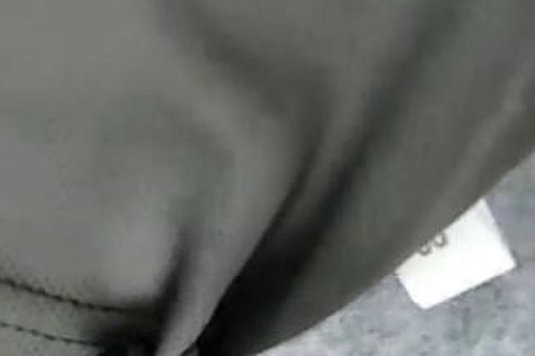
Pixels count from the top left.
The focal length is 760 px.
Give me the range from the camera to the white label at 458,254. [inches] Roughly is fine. about 4 inches
